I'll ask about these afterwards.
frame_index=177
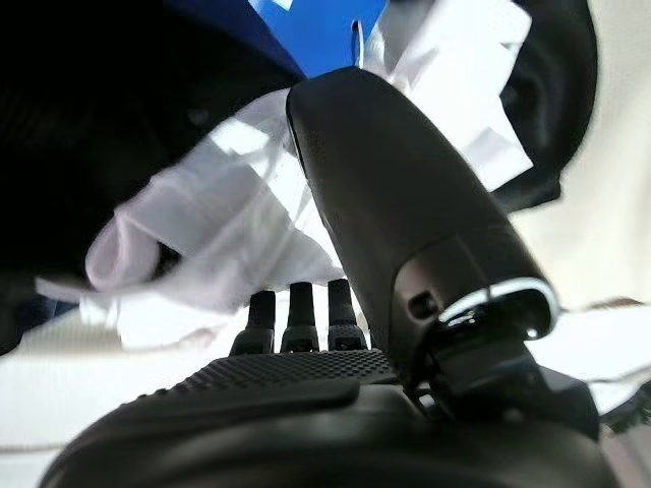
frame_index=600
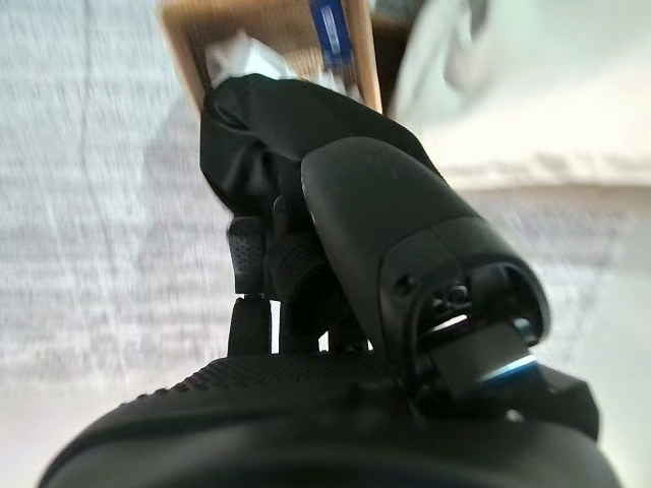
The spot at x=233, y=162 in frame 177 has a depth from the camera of one hundred forty millimetres.
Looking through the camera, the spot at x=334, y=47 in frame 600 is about five hundred eighty-two millimetres away.
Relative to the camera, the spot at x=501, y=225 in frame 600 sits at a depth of one thousand one hundred thirty-four millimetres.
